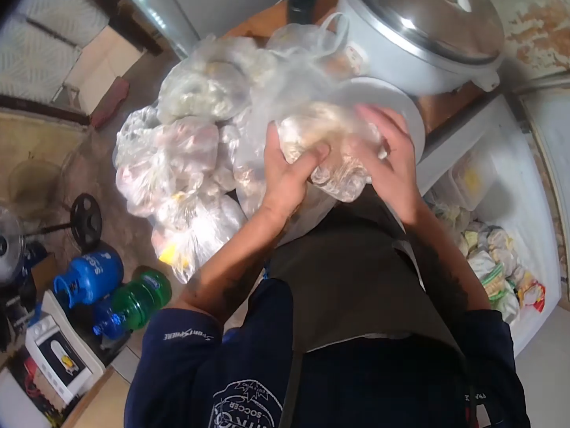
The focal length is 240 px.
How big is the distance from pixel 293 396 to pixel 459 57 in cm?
61.2

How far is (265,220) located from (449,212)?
100.6cm

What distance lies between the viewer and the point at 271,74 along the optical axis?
0.495 m

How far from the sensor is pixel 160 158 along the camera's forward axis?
42.3cm

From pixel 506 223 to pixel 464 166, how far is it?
539 mm

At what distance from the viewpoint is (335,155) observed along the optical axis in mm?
308

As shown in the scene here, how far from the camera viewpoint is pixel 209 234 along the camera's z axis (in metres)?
0.538

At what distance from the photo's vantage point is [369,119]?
30.6cm

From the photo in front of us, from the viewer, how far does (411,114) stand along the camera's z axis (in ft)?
1.657

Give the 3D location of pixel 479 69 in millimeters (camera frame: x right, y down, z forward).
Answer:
(417, -343, 345)

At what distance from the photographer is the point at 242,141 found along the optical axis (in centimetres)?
54.1

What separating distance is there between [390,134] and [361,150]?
2.01 inches

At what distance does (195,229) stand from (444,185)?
798 mm

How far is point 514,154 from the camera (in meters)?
0.581

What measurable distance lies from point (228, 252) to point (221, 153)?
302mm

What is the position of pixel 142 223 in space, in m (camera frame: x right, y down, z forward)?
(-0.997, 0.052, 1.489)

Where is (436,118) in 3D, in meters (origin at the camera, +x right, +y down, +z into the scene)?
(0.447, -0.301, 0.596)

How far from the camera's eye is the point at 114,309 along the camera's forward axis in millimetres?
1135
